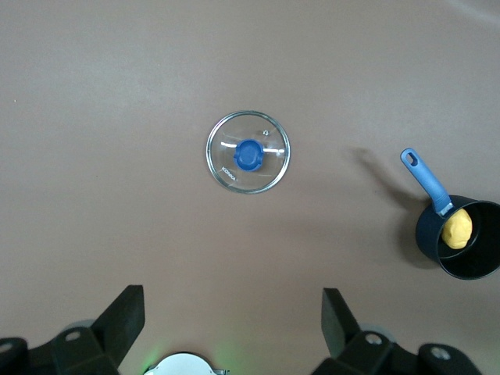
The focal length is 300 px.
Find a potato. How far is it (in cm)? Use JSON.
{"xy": [457, 229], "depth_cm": 63.2}
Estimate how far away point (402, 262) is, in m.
0.704
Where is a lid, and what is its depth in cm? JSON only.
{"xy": [248, 152], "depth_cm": 57.1}
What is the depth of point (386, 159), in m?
0.655
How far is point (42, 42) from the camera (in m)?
0.570
